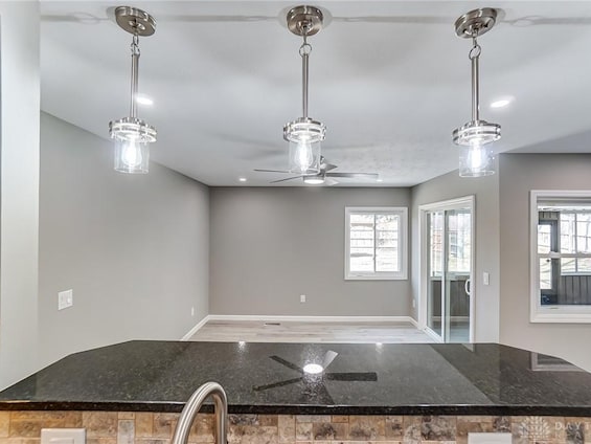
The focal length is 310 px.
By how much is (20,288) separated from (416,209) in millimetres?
5388

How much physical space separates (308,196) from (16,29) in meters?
4.95

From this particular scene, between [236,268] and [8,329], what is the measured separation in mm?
4923

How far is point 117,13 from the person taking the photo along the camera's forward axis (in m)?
1.16

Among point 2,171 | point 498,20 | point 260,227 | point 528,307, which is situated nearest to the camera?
point 2,171

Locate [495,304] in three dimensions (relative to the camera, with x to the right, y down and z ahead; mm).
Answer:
(2110, 867, 3196)

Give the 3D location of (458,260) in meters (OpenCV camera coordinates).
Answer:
(2.23, 0.52, 4.14)

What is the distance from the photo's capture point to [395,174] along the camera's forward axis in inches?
176

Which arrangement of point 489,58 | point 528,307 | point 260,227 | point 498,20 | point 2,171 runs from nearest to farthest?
1. point 2,171
2. point 498,20
3. point 489,58
4. point 528,307
5. point 260,227

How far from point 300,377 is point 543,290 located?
343 centimetres

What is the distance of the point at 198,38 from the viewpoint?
130 cm

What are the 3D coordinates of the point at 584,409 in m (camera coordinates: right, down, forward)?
(0.79, 0.51, 0.83)

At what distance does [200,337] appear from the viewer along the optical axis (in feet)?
16.1

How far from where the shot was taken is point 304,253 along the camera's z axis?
5795mm

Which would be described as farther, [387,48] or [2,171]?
[387,48]

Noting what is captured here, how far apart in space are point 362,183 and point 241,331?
3.27m

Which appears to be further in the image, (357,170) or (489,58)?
(357,170)

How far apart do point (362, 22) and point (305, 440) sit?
1.45 meters

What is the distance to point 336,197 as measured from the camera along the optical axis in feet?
19.0

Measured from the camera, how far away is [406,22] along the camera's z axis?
1188 millimetres

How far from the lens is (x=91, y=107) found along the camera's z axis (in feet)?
6.78

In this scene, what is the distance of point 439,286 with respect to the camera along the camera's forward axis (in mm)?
4806
